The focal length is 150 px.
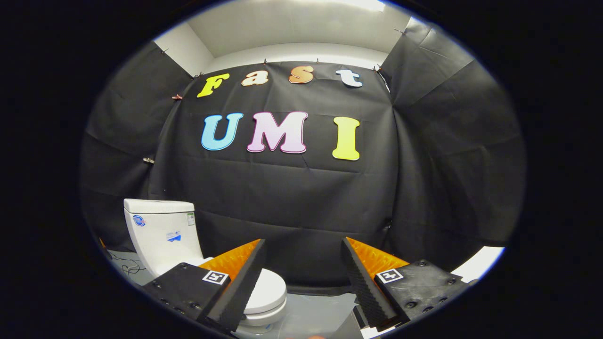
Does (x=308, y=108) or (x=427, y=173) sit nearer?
(x=427, y=173)

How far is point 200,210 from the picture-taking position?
0.796 m

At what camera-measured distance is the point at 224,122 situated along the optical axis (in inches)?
37.68

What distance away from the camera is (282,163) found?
0.839 meters

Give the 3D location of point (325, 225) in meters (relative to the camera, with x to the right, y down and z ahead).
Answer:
(0.099, 0.292, 0.745)

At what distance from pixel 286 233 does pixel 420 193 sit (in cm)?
71.6

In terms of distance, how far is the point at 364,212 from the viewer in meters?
0.749

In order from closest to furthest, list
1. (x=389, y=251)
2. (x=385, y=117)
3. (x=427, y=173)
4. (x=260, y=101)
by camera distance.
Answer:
(x=427, y=173), (x=389, y=251), (x=385, y=117), (x=260, y=101)

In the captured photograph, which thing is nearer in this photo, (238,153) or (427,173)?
(427,173)

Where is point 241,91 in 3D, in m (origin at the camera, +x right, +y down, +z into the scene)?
(-0.540, -0.810, 1.033)

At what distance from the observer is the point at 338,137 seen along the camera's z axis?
2.819 ft

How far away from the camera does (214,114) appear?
3.255 ft

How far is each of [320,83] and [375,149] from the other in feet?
2.449

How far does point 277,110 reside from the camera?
0.946 metres

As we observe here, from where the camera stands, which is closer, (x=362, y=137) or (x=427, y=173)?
(x=427, y=173)

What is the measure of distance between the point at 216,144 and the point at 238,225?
0.626 m

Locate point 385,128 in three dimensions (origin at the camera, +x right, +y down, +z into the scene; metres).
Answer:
(0.492, -0.332, 0.823)

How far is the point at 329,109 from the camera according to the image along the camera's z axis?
3.017ft

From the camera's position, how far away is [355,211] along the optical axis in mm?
755

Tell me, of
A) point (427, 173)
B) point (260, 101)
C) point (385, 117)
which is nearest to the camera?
point (427, 173)

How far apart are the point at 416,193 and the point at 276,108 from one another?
3.404 ft

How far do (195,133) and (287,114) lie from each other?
76.3 centimetres

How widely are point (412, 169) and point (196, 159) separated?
1353mm
